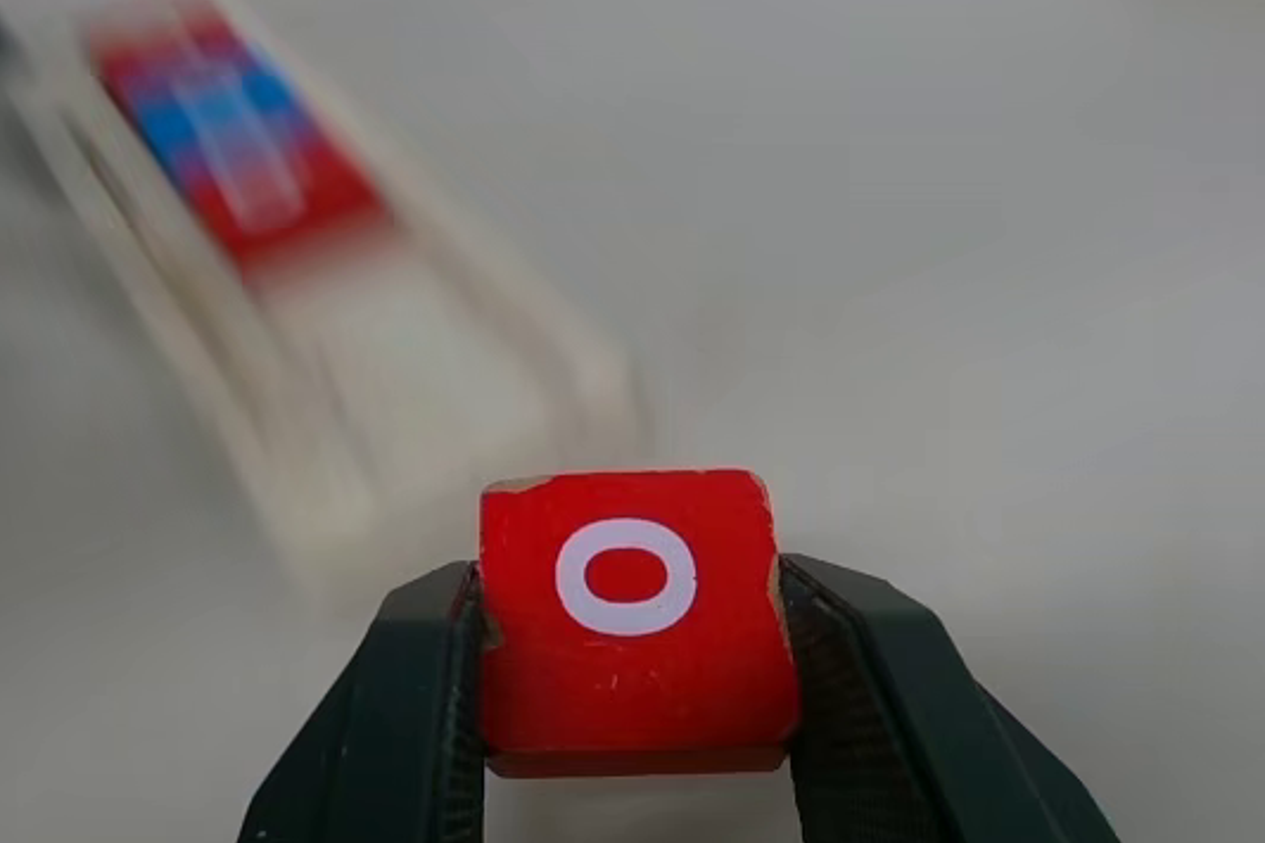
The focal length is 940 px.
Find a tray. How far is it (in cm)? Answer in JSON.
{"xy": [335, 378], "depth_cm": 16.3}
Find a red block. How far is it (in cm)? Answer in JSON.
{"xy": [630, 613], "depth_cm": 9.0}
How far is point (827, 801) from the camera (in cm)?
7.8
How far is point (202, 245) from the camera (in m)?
0.185
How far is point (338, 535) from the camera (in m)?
0.143
